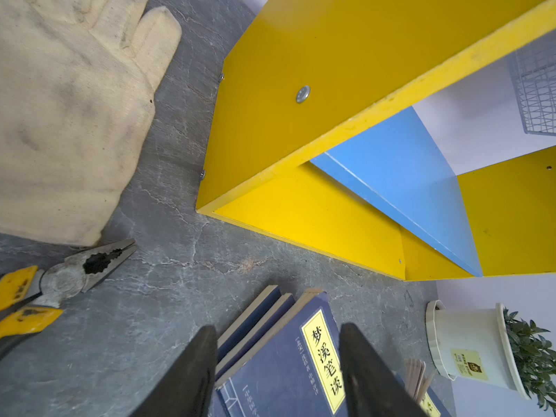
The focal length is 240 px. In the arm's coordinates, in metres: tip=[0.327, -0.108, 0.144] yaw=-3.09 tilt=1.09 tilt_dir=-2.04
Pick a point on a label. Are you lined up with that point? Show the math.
Label: pixel (315, 330)
Where the gripper would land if it went straight down: (155, 328)
Gap right in the image ≈ 0.142 m
Gap up in the image ≈ -0.005 m
Image right, in the arm's axes = (cos(yaw), sin(yaw)) = (cos(-3.09), sin(-3.09)) = (-0.999, -0.052)
Image up, in the arm's axes = (-sin(yaw), cos(yaw)) = (0.052, -0.999)
Move = gap right · image right + gap up · image up = 0.142 · (-0.999, -0.052) + (-0.005) · (0.052, -0.999) = (-0.142, -0.002) m
Goal = tip + move = (0.327, -0.108) + (-0.142, -0.002) = (0.185, -0.110) m
Length of the move = √((-0.142)² + (-0.002)²) = 0.142 m
Lined up (within 0.02 m)? 0.142 ≥ 0.02, so no
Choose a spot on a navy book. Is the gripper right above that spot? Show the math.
Navy book: pixel (285, 378)
Where the gripper would land if it went straight down: (155, 328)
Gap right in the image ≈ 0.107 m
Gap up in the image ≈ -0.041 m
Image right, in the arm's axes = (cos(yaw), sin(yaw)) = (cos(-3.09), sin(-3.09)) = (-0.999, -0.052)
Image up, in the arm's axes = (-sin(yaw), cos(yaw)) = (0.052, -0.999)
Move = gap right · image right + gap up · image up = 0.107 · (-0.999, -0.052) + (-0.041) · (0.052, -0.999) = (-0.109, 0.035) m
Goal = tip + move = (0.327, -0.108) + (-0.109, 0.035) = (0.218, -0.073) m
Length of the move = √((-0.109)² + 0.035²) = 0.114 m
Lined up (within 0.02 m)? 0.114 ≥ 0.02, so no
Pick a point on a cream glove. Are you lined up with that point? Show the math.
Cream glove: pixel (51, 71)
Where the gripper would land if it went straight down: (155, 328)
Gap right in the image ≈ -0.106 m
Gap up in the image ≈ 0.160 m
Image right, in the arm's axes = (cos(yaw), sin(yaw)) = (cos(-3.09), sin(-3.09)) = (-0.999, -0.052)
Image up, in the arm's axes = (-sin(yaw), cos(yaw)) = (0.052, -0.999)
Move = gap right · image right + gap up · image up = -0.106 · (-0.999, -0.052) + 0.160 · (0.052, -0.999) = (0.114, -0.154) m
Goal = tip + move = (0.327, -0.108) + (0.114, -0.154) = (0.441, -0.262) m
Length of the move = √(0.114² + (-0.154)²) = 0.192 m
Lined up (within 0.02 m)? 0.192 ≥ 0.02, so no
